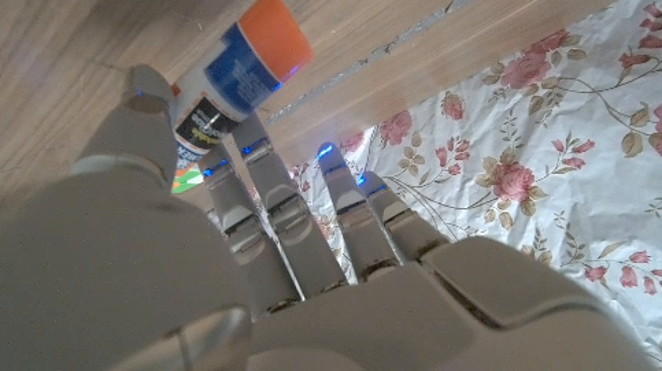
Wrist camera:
Who is nearer to the camera, the glue stick at (239, 78) or pixel (611, 54)?
Answer:
Weighing the glue stick at (239, 78) against pixel (611, 54) for camera distance, the nearer is the glue stick at (239, 78).
